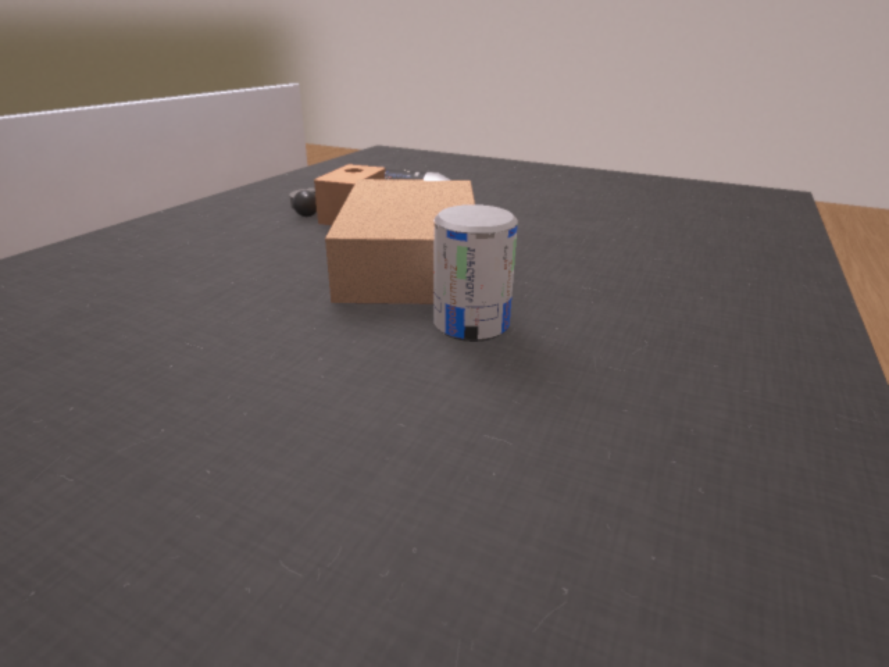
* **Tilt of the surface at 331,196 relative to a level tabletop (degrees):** 90
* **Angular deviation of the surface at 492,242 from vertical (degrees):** 0
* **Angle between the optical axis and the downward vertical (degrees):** 61
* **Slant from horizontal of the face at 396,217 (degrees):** 0
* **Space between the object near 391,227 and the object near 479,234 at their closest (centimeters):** 0.8
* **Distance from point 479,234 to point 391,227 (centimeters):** 15.0
